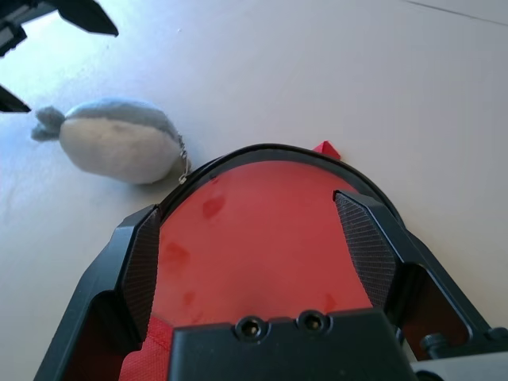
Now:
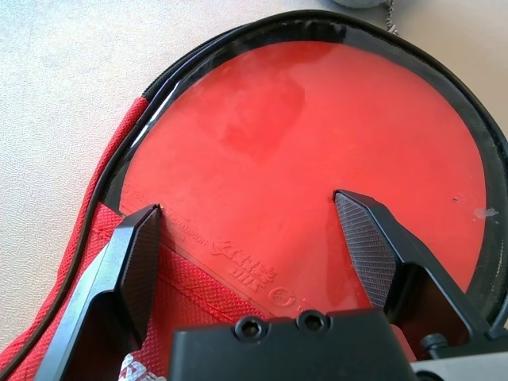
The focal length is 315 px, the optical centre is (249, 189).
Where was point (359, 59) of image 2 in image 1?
[300, 169]
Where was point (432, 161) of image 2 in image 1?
hidden
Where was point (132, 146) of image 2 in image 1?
hidden
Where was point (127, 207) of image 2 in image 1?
hidden
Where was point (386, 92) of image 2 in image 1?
[319, 188]
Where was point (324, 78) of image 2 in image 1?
[276, 185]
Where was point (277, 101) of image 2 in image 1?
[244, 204]
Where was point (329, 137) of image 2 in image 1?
[279, 224]
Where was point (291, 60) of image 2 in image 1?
[254, 176]
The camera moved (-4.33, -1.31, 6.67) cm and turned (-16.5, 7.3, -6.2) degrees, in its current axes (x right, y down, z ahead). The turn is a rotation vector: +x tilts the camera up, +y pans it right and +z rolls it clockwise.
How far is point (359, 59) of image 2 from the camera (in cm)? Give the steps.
In image 1: (300, 169)
Lens distortion: small
With the camera's turn undone = (300, 169) rotated by (16.5, -7.3, 6.2) degrees = (268, 78)
Shift in x = 268 - 359 = -91 px
Pixels from centre = 268 - 249 = 19 px
Depth = (focal length * move right - pixels from centre * move ahead) / shift = (315 * (-4.33) - 19 * 6.67) / (-91) = (-1363.95 - 126.73) / (-91) = -1490.68 / (-91) = 16.4 cm
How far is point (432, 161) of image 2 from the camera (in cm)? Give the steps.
In image 1: hidden, so can't triangulate
Depth by eye ~ 14.2 cm
